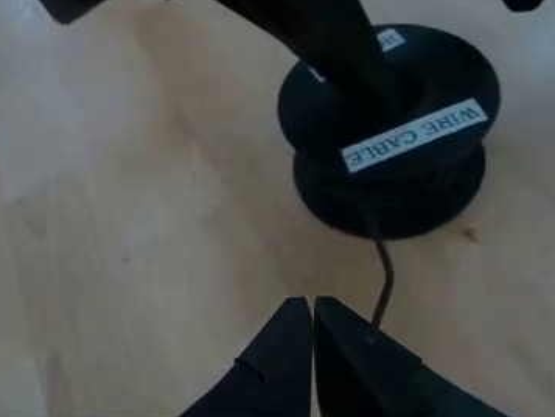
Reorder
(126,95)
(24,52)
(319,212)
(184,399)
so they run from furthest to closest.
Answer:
(24,52)
(126,95)
(319,212)
(184,399)

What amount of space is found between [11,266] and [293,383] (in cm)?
16.8

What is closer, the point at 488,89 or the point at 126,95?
the point at 488,89

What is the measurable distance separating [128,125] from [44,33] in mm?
110

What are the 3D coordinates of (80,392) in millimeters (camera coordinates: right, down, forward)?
(-64, 60, 159)

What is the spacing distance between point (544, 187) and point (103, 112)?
18.9cm

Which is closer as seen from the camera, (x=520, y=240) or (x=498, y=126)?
(x=520, y=240)

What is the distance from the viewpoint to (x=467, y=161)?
0.172 metres

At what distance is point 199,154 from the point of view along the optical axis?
21.1cm

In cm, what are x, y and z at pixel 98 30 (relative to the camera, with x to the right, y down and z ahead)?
(-10.0, -9.9, 28.1)

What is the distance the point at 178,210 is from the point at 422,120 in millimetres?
96

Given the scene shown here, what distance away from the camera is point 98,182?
212 mm

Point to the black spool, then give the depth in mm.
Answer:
(386, 126), 155 mm

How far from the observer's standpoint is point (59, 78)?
0.857 feet

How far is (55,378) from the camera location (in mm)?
163

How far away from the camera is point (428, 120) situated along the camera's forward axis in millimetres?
153

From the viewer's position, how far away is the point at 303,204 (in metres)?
0.186

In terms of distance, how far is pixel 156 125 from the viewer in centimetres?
22.6
